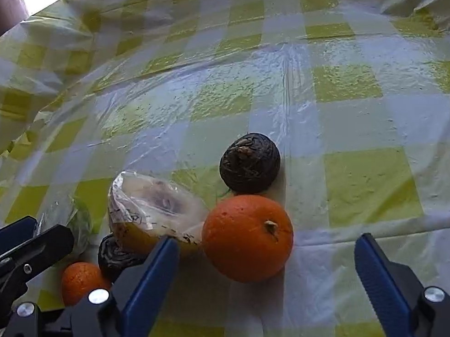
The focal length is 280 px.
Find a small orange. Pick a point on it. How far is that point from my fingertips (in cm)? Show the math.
Where the fingertips would meet: pixel (270, 244), depth: about 12.9 cm
Small orange: pixel (246, 232), depth: about 11.9 cm
Forward = object depth - fingertip depth = 11.9 - 12.9 = -1.0 cm
Right of the fingertips: about -1.0 cm
Down from the fingertips: about -0.8 cm
Straight-line distance = sqrt(forward^2 + right^2 + down^2) = sqrt((-1.0)^2 + (-1.0)^2 + (-0.8)^2) = 1.6 cm
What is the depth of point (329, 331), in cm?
11.6
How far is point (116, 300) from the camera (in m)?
0.07
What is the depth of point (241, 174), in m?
0.17
